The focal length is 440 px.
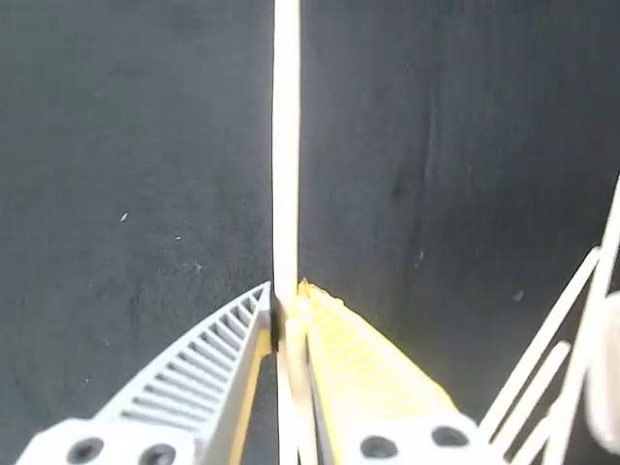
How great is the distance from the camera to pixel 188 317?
23.9 centimetres

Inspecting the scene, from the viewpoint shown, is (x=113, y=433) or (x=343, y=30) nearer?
(x=113, y=433)

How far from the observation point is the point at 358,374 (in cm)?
9.4

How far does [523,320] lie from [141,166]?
0.706 ft

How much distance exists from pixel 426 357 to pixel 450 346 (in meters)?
0.013

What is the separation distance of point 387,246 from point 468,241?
4.0cm

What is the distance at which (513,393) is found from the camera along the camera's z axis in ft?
0.699

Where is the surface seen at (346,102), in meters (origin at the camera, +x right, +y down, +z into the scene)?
(0.025, -0.066, 0.232)

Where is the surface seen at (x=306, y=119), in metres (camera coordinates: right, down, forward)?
(0.004, -0.057, 0.235)

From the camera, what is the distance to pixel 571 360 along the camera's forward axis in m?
0.210

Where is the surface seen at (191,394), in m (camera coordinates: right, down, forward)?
(-0.021, 0.033, 0.087)

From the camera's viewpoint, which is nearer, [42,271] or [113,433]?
[113,433]

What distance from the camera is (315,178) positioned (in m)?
0.232

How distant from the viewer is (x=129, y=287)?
24.4 cm

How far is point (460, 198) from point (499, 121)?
0.042 m

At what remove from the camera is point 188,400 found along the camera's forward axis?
3.37 inches

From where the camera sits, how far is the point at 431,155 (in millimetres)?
224

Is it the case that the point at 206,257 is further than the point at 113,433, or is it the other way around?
the point at 206,257

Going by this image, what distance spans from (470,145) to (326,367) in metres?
0.165

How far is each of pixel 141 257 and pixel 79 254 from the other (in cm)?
3.7

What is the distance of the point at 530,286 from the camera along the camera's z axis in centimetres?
21.5
